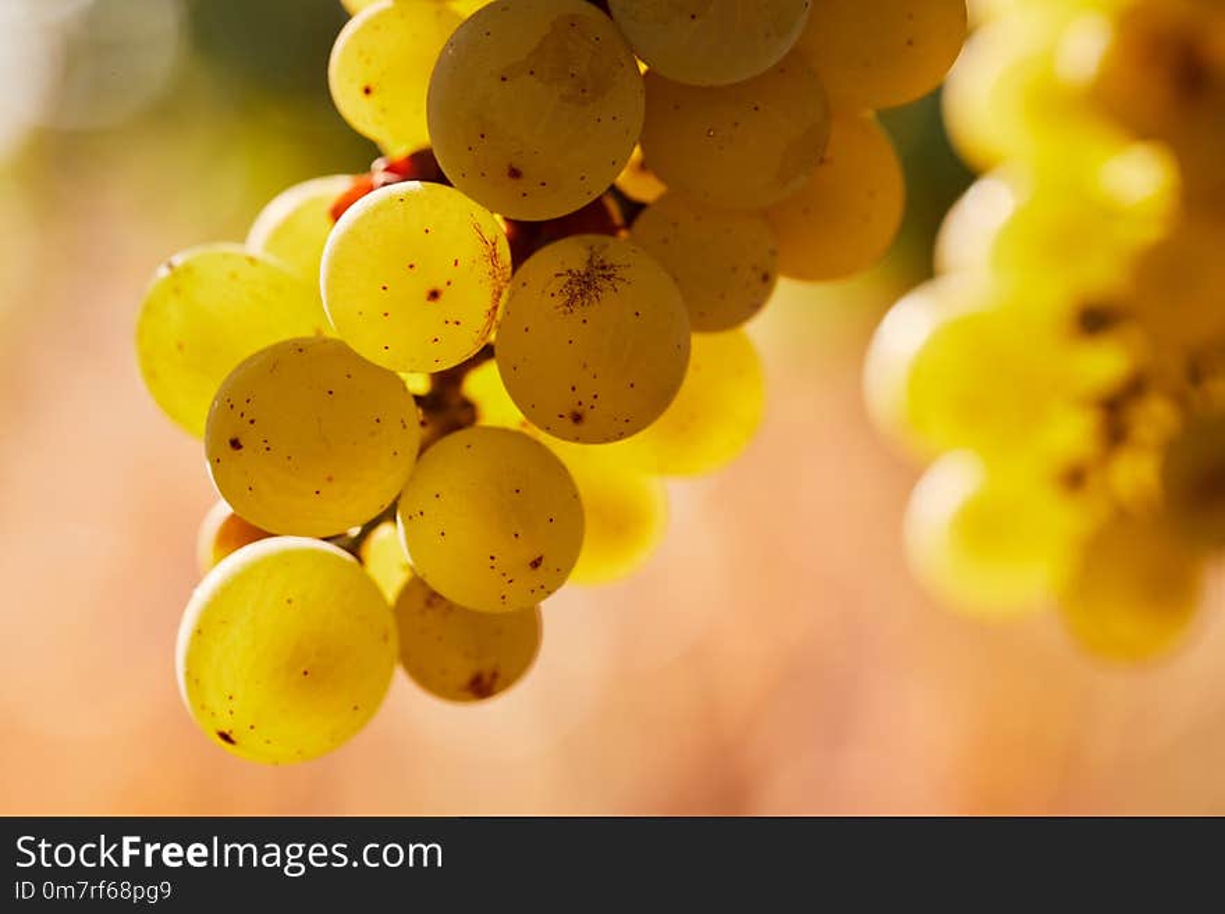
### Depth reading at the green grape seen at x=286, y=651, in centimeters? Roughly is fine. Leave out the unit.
11

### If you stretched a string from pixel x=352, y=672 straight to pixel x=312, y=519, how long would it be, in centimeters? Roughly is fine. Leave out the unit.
1

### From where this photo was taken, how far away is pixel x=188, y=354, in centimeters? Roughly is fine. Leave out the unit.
12

